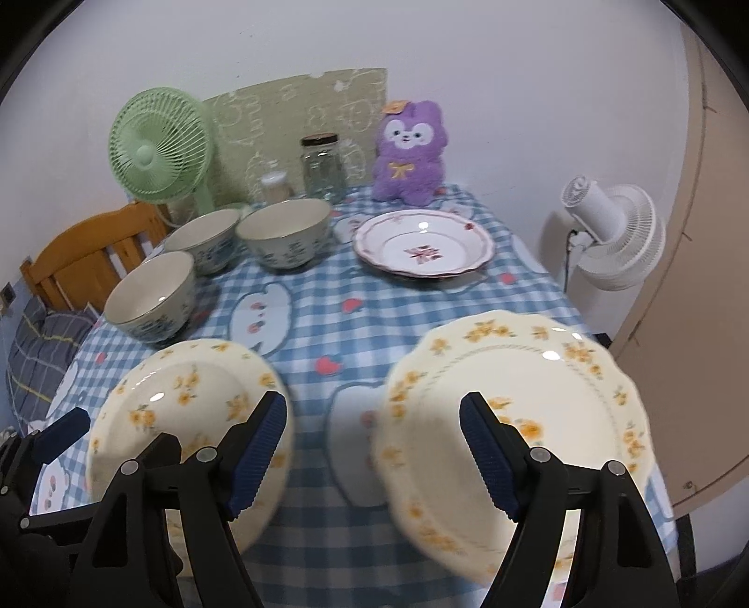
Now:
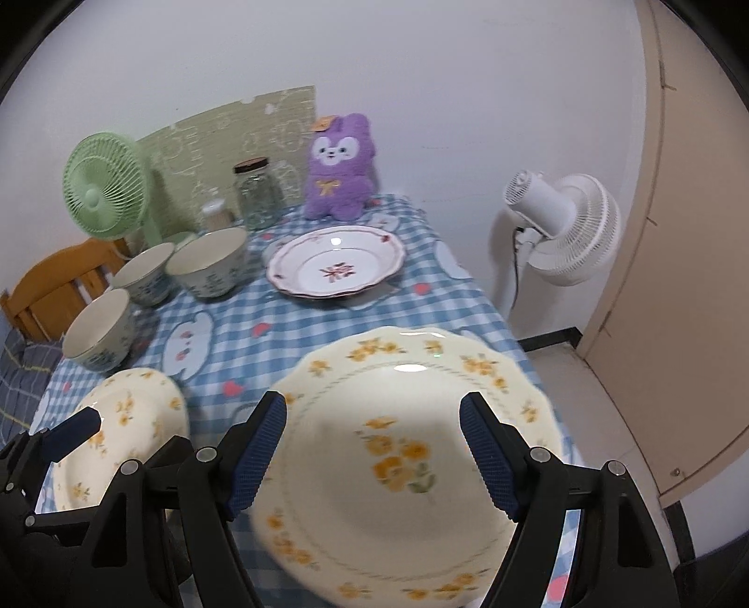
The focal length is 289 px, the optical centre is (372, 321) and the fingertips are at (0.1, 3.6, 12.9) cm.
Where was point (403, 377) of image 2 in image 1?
[514, 360]
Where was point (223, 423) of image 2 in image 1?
[319, 405]
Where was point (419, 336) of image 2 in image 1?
[528, 322]
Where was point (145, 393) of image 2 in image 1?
[218, 368]
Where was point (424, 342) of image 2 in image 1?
[532, 327]
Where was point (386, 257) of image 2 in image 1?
[472, 244]
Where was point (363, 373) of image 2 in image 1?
[477, 354]
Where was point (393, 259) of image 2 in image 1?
[483, 247]
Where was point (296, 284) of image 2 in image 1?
[384, 262]
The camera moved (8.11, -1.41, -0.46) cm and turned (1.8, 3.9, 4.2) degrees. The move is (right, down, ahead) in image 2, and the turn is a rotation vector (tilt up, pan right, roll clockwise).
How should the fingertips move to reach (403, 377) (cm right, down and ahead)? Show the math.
Match in image 1: (514, 360)
Lens distortion: too large to triangulate
Estimated depth: about 23.3 cm
Right of the camera = (x - centre x) * depth / focal length = (403 - 372) * 23.3 / 289 = 2.5 cm
Down from the camera = (y - centre y) * depth / focal length = (377 - 321) * 23.3 / 289 = 4.5 cm
Offset = (right, down, depth) - fingertips = (2.5, 4.5, 23.3) - (0.1, 3.6, 12.9) = (2.4, 0.9, 10.4) cm
If I closed now, would that point be between the fingertips? no
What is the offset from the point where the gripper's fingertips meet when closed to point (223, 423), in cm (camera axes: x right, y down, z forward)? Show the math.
Match in image 1: (319, 405)
Lens distortion: too large to triangulate
Estimated depth: about 21.8 cm
Right of the camera: about -13.0 cm
Down from the camera: about 9.0 cm
Offset = (right, down, depth) - fingertips = (-13.0, 9.0, 21.8) - (0.1, 3.6, 12.9) = (-13.1, 5.4, 8.9) cm
If I closed now, would that point be between the fingertips? no
